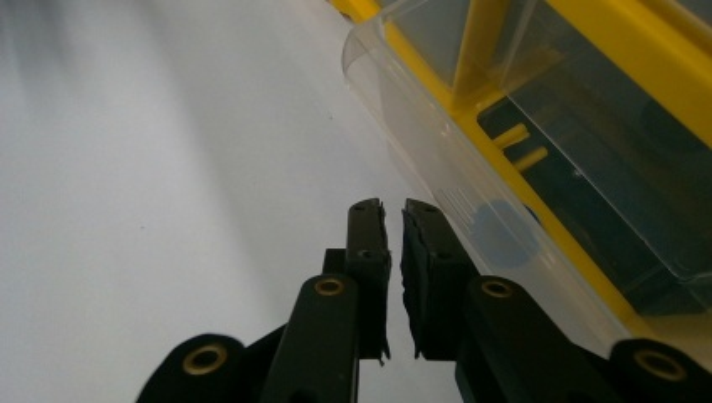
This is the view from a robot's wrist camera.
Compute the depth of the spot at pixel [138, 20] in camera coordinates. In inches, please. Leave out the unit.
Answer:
10.5
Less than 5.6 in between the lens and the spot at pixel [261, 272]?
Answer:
no
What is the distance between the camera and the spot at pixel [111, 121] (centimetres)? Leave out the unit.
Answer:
23.8
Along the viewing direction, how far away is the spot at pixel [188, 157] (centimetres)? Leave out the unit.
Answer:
22.0
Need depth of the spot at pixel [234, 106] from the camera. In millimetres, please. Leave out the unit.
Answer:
229
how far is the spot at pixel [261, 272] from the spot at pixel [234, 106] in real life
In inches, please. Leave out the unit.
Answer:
4.3
